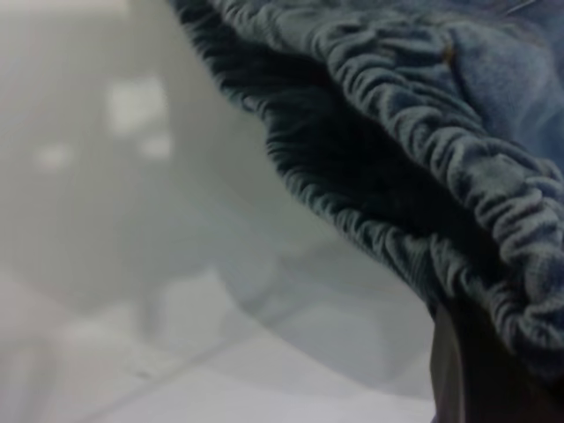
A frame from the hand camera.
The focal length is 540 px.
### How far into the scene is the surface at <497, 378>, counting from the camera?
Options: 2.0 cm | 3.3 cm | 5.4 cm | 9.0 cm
9.0 cm

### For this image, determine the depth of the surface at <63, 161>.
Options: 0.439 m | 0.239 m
0.239 m

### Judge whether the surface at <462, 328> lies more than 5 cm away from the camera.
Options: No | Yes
Yes

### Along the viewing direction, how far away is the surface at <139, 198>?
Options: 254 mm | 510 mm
254 mm

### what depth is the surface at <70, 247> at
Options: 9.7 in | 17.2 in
9.7 in

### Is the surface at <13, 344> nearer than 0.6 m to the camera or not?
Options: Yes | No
Yes

